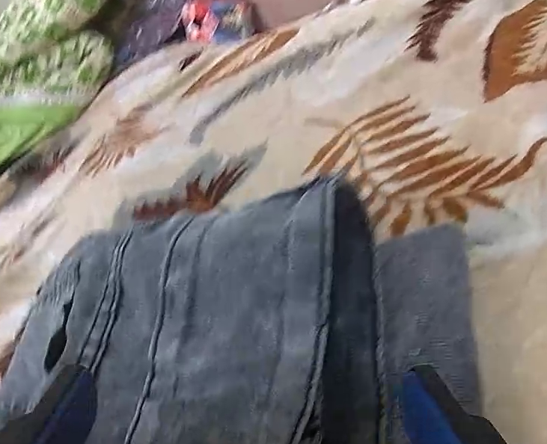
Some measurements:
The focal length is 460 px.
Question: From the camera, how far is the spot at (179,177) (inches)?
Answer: 15.8 in

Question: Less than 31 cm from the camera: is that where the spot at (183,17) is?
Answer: No

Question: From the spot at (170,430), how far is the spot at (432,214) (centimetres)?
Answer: 16.6 cm

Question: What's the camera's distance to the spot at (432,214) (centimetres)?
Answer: 23.3 cm

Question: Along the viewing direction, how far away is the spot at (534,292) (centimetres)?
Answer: 17.0 cm

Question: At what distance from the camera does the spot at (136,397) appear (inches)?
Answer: 6.6 in

